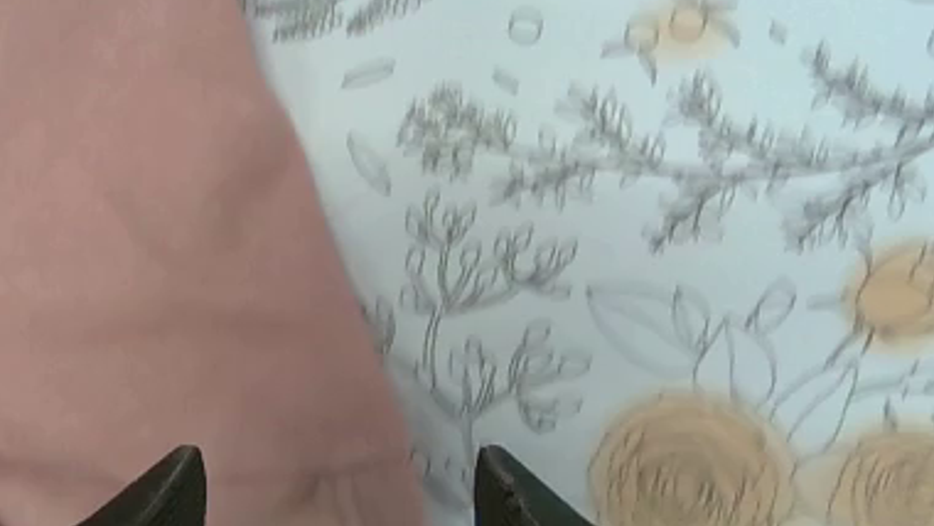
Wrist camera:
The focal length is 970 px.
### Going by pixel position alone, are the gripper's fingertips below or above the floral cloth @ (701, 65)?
below

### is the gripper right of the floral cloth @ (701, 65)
no

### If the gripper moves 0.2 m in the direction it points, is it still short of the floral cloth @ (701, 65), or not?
no

